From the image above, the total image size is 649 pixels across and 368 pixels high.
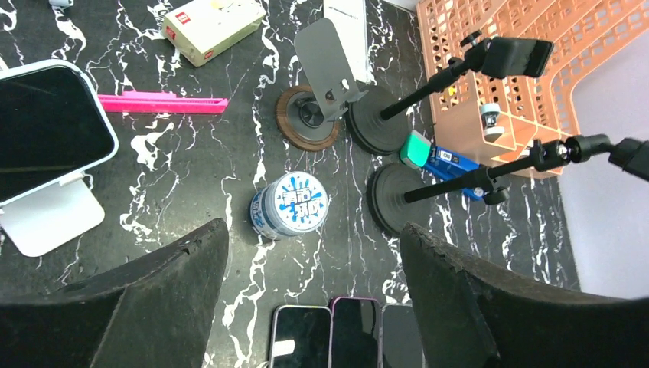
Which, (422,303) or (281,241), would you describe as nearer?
(422,303)

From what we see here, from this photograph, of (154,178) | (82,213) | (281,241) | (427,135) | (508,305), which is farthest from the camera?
(427,135)

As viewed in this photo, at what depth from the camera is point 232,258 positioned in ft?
1.18

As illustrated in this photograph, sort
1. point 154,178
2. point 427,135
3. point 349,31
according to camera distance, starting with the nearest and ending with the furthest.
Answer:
1. point 154,178
2. point 349,31
3. point 427,135

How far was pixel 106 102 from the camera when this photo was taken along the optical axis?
315 millimetres

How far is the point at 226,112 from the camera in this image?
396 mm

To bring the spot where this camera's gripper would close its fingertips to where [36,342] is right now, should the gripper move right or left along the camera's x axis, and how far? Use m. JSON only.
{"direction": "left", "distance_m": 0.042}

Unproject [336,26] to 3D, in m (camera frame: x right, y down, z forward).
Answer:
(0.028, -0.252, 0.517)

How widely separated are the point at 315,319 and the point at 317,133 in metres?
0.23

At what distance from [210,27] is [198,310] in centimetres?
35.1

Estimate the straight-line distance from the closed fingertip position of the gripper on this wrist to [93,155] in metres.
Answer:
0.20

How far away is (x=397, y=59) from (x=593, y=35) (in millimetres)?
360

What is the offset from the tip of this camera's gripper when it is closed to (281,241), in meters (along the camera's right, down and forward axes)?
(-0.042, 0.046, 0.244)

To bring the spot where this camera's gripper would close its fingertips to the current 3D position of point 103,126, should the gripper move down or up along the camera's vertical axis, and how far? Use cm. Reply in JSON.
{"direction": "up", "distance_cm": 6.3}

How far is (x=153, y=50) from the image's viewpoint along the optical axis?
37.0 cm

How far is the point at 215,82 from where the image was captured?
1.307ft

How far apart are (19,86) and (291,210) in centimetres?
22.2

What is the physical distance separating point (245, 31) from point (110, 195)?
250 mm

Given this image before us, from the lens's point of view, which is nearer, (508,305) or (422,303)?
(508,305)

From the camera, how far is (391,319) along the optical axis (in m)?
0.43

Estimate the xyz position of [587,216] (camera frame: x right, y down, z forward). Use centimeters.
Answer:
(59.5, 6.5, 72.3)

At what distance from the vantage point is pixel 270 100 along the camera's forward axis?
430mm

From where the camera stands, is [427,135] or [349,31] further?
[427,135]

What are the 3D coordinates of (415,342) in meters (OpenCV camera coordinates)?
(0.132, 0.209, 0.444)

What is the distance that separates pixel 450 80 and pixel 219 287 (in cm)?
36.4

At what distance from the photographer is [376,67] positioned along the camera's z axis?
0.55m

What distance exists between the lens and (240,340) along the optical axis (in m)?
0.34
